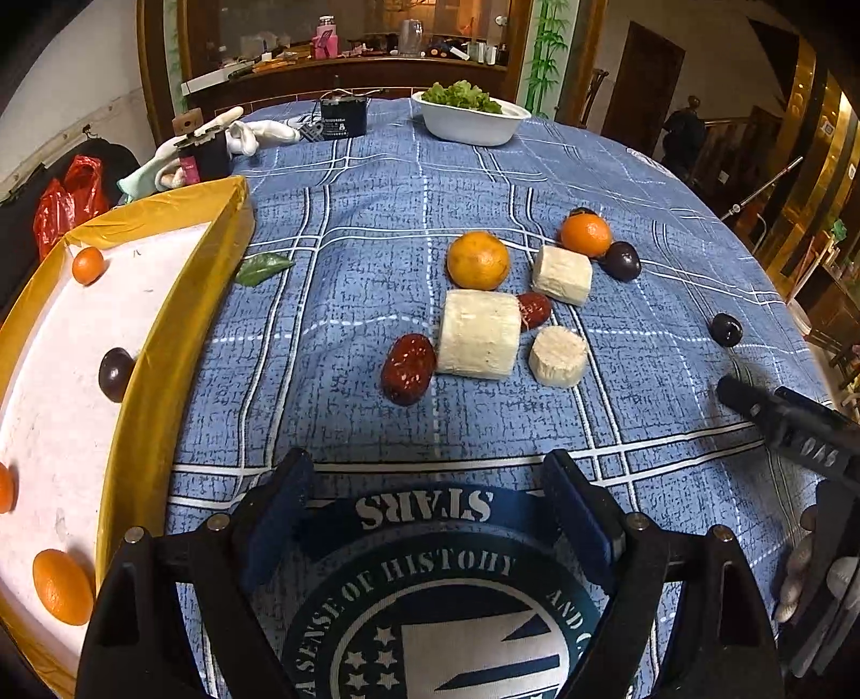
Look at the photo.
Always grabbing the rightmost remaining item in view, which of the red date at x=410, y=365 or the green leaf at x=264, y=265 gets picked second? the green leaf
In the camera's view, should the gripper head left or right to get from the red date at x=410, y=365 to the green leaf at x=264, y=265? left
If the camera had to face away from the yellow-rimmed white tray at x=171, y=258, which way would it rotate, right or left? right
